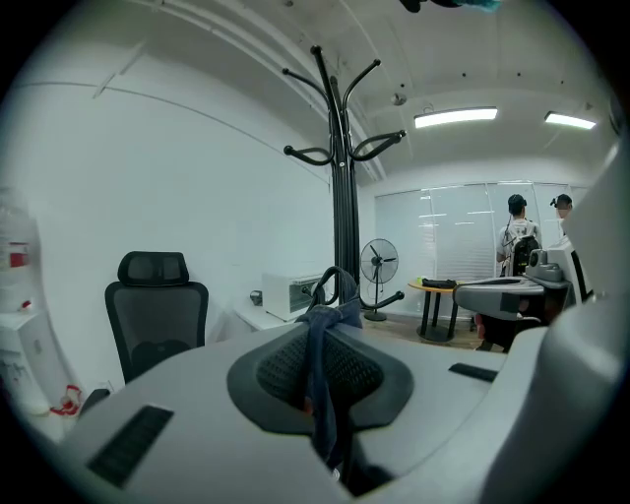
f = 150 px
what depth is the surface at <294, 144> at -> 1.56 m
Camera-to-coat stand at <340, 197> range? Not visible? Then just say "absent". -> 0.31 m
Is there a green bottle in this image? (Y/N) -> N
